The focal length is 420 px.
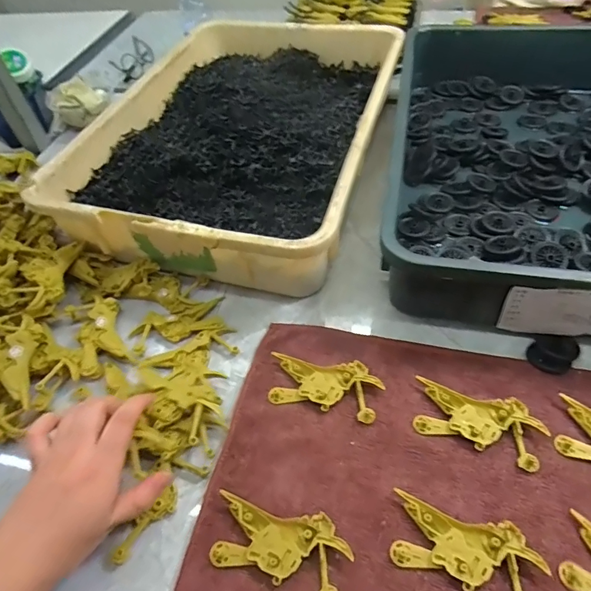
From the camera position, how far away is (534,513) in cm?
32.1

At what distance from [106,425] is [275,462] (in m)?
0.14

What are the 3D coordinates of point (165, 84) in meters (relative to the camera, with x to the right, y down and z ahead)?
(-0.201, -0.328, 0.658)

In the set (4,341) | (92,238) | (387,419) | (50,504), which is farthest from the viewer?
(92,238)

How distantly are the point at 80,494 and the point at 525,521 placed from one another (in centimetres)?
32.4

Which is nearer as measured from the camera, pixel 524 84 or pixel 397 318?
pixel 397 318

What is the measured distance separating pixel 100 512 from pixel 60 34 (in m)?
1.52

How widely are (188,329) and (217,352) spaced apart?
41 millimetres

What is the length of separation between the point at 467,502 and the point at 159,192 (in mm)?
480

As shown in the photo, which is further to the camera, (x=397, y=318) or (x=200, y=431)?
(x=397, y=318)

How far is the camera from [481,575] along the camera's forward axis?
0.29 m

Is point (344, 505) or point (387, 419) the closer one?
point (344, 505)

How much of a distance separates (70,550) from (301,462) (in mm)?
175

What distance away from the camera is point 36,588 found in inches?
10.79

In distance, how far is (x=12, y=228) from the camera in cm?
51.4

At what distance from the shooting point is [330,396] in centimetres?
38.4

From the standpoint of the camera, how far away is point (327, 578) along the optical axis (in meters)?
0.30

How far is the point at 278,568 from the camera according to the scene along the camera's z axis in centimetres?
30.6

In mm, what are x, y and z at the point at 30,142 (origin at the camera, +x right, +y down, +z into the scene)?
(-445, -256, 711)

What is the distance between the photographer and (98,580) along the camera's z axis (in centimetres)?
32.3

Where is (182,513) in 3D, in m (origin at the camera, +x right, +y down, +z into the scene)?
(-0.093, 0.179, 0.347)

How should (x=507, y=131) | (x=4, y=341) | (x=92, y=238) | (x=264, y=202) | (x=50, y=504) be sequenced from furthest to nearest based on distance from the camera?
(x=507, y=131) → (x=264, y=202) → (x=92, y=238) → (x=4, y=341) → (x=50, y=504)

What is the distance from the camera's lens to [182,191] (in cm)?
54.7
